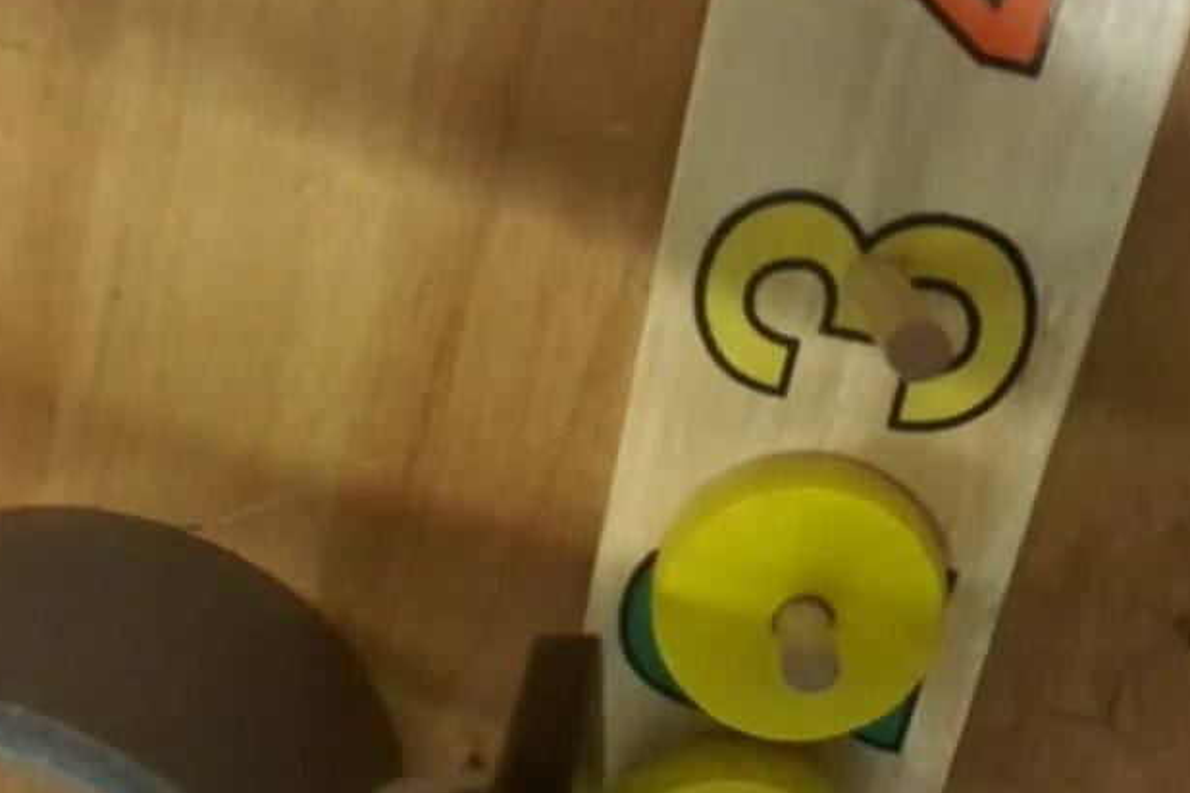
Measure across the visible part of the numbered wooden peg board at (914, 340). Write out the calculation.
Physical size: about 5.7 cm
Endpoints: (657, 257), (1068, 391)
Size in the image = sqrt((1068 - 657)^2 + (391 - 257)^2) = 432 px
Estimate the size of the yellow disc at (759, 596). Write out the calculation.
Physical size: about 3.8 cm
Endpoints: (651, 596), (944, 596)
Size in the image = 944 - 651 = 293 px
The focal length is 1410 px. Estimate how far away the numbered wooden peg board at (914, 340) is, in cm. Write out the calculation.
Depth = focal length * physical size / size in the image = 1410 * 5.7 / 432 = 18.6 cm
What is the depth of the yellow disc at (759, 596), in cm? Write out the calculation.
Depth = focal length * physical size / size in the image = 1410 * 3.8 / 293 = 18.3 cm
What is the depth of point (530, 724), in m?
0.133
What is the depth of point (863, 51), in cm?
17.0
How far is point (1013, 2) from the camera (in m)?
0.168
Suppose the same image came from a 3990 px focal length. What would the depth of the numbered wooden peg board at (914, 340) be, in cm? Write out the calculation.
Depth = focal length * physical size / size in the image = 3990 * 5.7 / 432 = 52.6 cm
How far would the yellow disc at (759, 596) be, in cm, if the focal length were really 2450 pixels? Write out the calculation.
Depth = focal length * physical size / size in the image = 2450 * 3.8 / 293 = 31.8 cm
